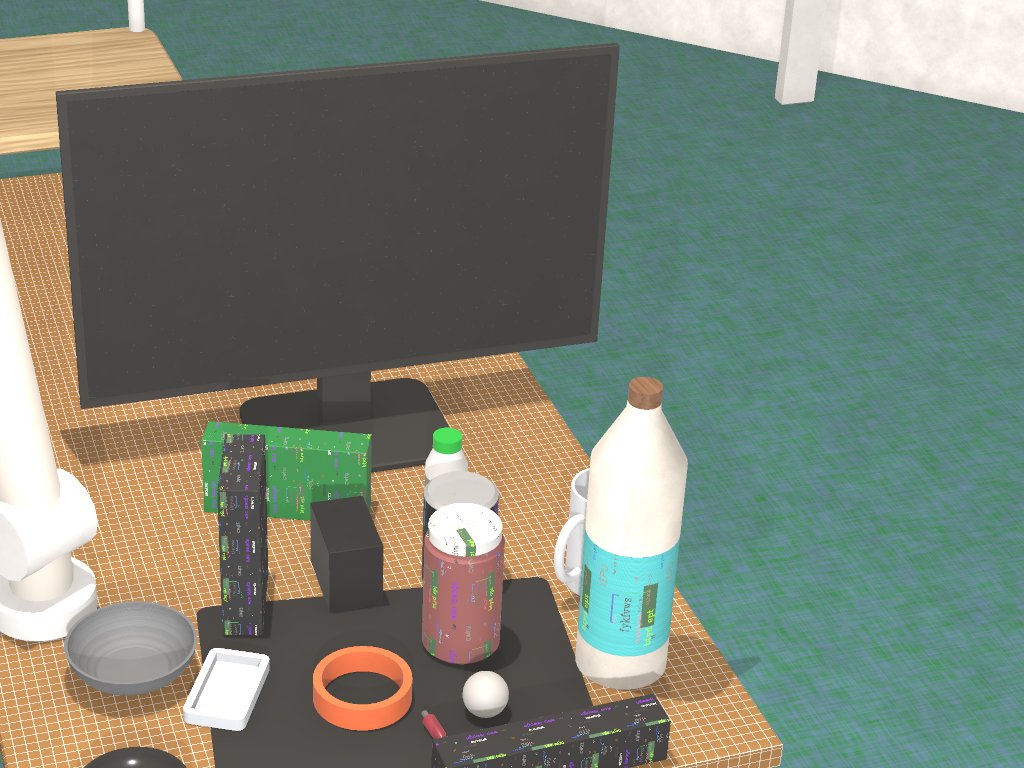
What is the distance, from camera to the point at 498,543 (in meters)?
1.905

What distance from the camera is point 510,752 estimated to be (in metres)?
1.786

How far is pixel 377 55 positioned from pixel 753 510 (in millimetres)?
1936

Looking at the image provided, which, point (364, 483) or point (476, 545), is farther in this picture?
point (364, 483)

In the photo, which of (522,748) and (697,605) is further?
(697,605)

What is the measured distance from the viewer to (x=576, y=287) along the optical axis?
7.500ft

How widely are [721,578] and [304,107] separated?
1313 mm

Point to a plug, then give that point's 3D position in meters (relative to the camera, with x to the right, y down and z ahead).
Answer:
(433, 725), at (-0.071, 0.311, 1.865)

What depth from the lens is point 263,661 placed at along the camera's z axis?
1.930 meters

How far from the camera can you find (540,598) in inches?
80.80

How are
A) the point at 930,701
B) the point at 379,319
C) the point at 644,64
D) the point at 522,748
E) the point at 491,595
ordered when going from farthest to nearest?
the point at 644,64 > the point at 930,701 > the point at 379,319 > the point at 491,595 > the point at 522,748

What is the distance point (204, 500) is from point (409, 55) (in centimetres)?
281.0

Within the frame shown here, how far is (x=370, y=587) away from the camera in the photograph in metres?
2.015

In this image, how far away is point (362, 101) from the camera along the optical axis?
6.838ft

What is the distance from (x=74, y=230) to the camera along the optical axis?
2.057 metres

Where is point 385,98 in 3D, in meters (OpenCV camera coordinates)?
(-0.129, -0.291, 2.091)

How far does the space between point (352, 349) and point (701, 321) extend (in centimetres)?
164.8

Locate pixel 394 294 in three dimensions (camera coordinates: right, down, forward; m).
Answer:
(-0.127, -0.097, 2.215)
